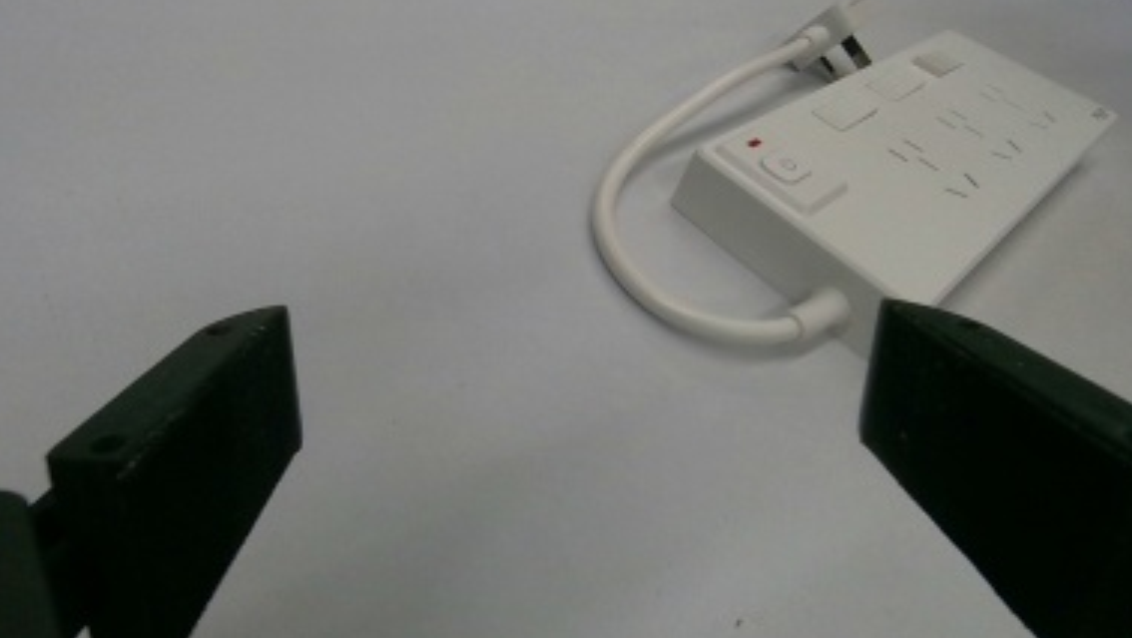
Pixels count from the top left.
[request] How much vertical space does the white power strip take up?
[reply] 2.7 centimetres.
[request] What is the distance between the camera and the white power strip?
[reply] 22.5 centimetres.
